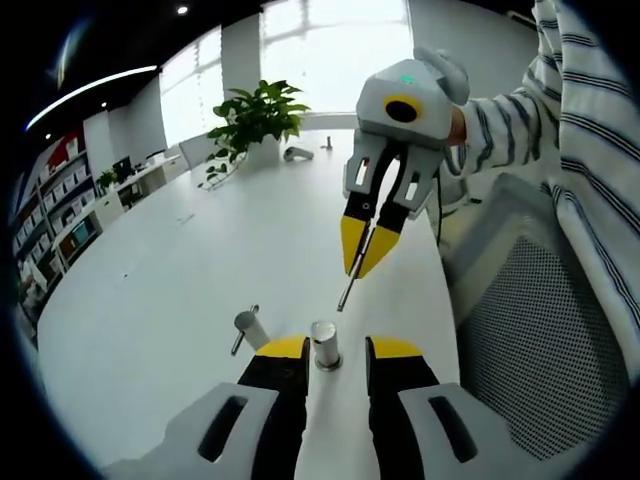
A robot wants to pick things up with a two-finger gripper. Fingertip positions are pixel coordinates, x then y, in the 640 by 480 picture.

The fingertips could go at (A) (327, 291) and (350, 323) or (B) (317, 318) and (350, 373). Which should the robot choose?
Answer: B

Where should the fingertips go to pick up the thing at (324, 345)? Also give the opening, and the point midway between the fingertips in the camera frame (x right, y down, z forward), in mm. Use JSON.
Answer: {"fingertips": [[302, 351], [350, 343]], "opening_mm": 41, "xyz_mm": [-6, 86, 162]}

